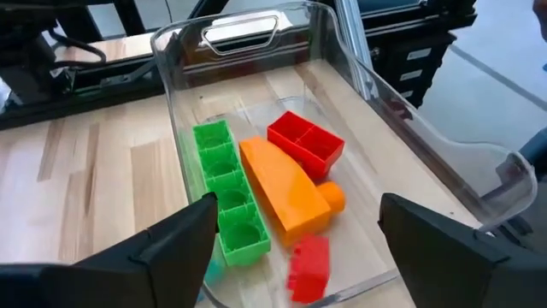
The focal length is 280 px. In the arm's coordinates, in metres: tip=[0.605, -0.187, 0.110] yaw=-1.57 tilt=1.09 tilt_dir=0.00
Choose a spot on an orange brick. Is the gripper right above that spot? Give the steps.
Orange brick: at (284, 186)
Where the gripper would land: (295, 281)
Offset right in the picture ≈ -0.006 m
Offset up in the picture ≈ 0.066 m
Picture right, in the arm's axes = (cos(yaw), sin(yaw)) = (cos(-1.57), sin(-1.57)) = (0.001, -1.000)
Picture up, in the arm's axes = (-sin(yaw), cos(yaw)) = (1.000, 0.001)
Move = offset right × picture right + offset up × picture up = -0.006 × (0.001, -1.000) + 0.066 × (1.000, 0.001) = (0.066, 0.006) m
New position = tip + move = (0.605, -0.187) + (0.066, 0.006) = (0.671, -0.181) m
Length of the move = √(0.066² + 0.006²) = 0.066 m
Lined up (within 0.02 m)? 0.066 ≥ 0.02, so no
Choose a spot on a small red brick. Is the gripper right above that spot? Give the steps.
Small red brick: at (308, 267)
Where the gripper would land: (295, 281)
Offset right in the picture ≈ 0.008 m
Offset up in the picture ≈ 0.006 m
Picture right, in the arm's axes = (cos(yaw), sin(yaw)) = (cos(-1.57), sin(-1.57)) = (0.001, -1.000)
Picture up, in the arm's axes = (-sin(yaw), cos(yaw)) = (1.000, 0.001)
Move = offset right × picture right + offset up × picture up = 0.008 × (0.001, -1.000) + 0.006 × (1.000, 0.001) = (0.006, -0.008) m
New position = tip + move = (0.605, -0.187) + (0.006, -0.008) = (0.611, -0.195) m
Length of the move = √(0.006² + (-0.008)²) = 0.010 m
Lined up (within 0.02 m)? 0.010 < 0.02, so yes
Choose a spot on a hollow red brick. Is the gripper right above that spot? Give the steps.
Hollow red brick: at (306, 144)
Where the gripper would land: (295, 281)
Offset right in the picture ≈ 0.014 m
Offset up in the picture ≈ 0.110 m
Picture right, in the arm's axes = (cos(yaw), sin(yaw)) = (cos(-1.57), sin(-1.57)) = (0.001, -1.000)
Picture up, in the arm's axes = (-sin(yaw), cos(yaw)) = (1.000, 0.001)
Move = offset right × picture right + offset up × picture up = 0.014 × (0.001, -1.000) + 0.110 × (1.000, 0.001) = (0.110, -0.014) m
New position = tip + move = (0.605, -0.187) + (0.110, -0.014) = (0.715, -0.201) m
Length of the move = √(0.110² + (-0.014)²) = 0.111 m
Lined up (within 0.02 m)? 0.111 ≥ 0.02, so no
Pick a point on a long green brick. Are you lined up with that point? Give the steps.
Long green brick: at (224, 192)
Where the gripper would land: (295, 281)
Offset right in the picture ≈ -0.051 m
Offset up in the picture ≈ 0.061 m
Picture right, in the arm's axes = (cos(yaw), sin(yaw)) = (cos(-1.57), sin(-1.57)) = (0.001, -1.000)
Picture up, in the arm's axes = (-sin(yaw), cos(yaw)) = (1.000, 0.001)
Move = offset right × picture right + offset up × picture up = -0.051 × (0.001, -1.000) + 0.061 × (1.000, 0.001) = (0.061, 0.051) m
New position = tip + move = (0.605, -0.187) + (0.061, 0.051) = (0.666, -0.136) m
Length of the move = √(0.061² + 0.051²) = 0.080 m
Lined up (within 0.02 m)? 0.080 ≥ 0.02, so no
